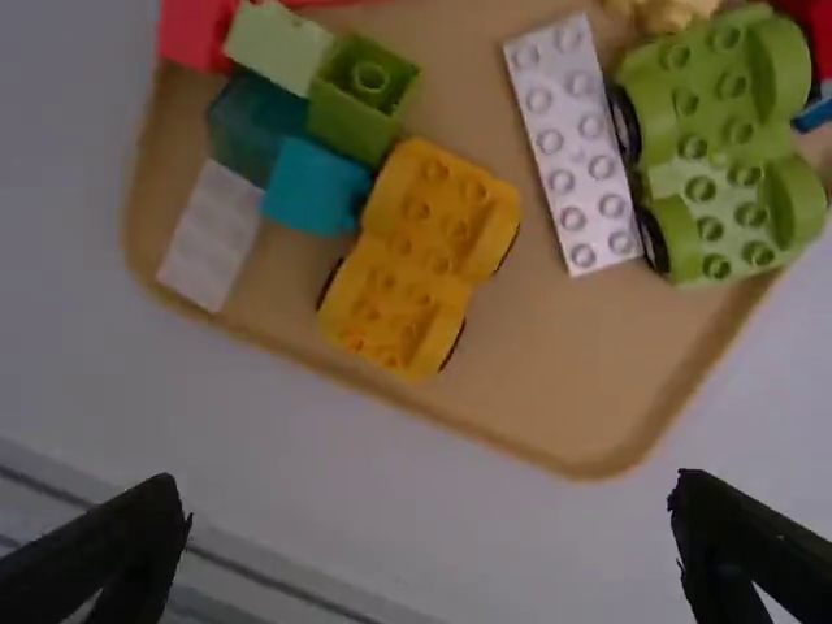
Check whether the tray at pixel (560, 404) sits less than 0.1 m away from the jaw tips. (Y/N) Answer: N
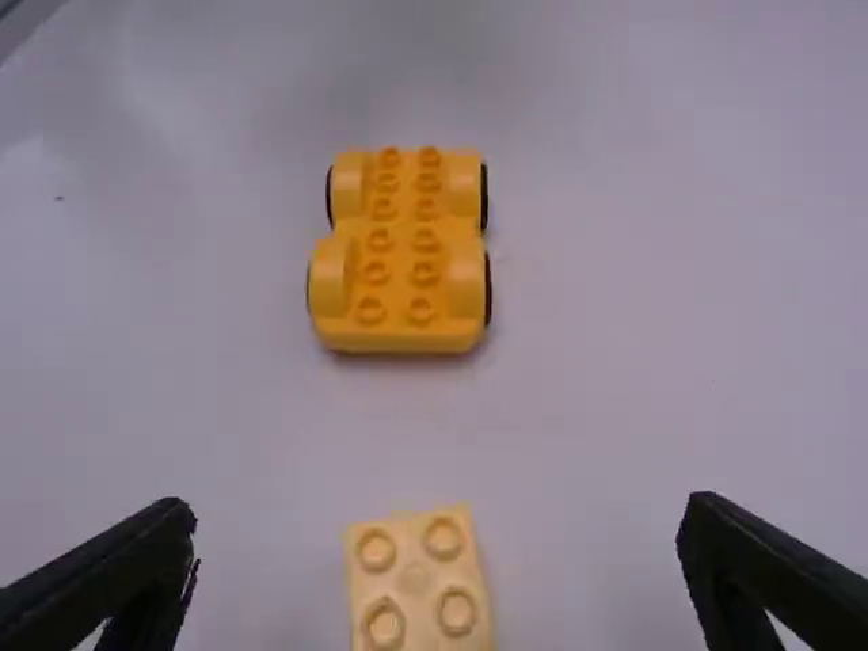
Check whether the small yellow block at pixel (422, 585) sits less than 0.02 m away from the jaw tips. (Y/N) Answer: N
